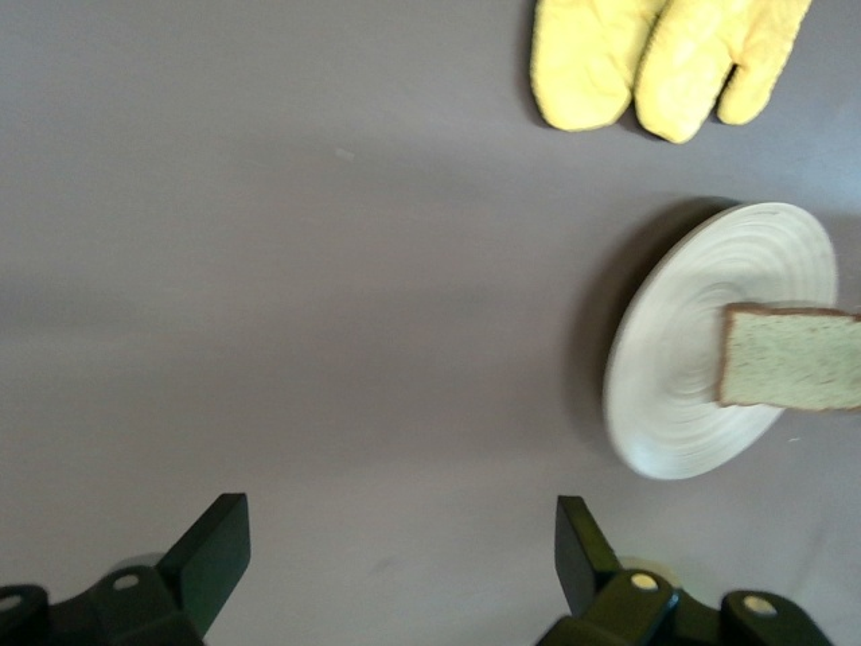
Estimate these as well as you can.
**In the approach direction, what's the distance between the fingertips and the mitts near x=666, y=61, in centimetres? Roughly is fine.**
24 cm

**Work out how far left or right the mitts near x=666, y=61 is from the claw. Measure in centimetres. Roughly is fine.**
Right 18 cm

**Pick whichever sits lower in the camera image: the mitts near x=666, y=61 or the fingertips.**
The fingertips

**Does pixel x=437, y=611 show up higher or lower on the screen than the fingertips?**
Lower

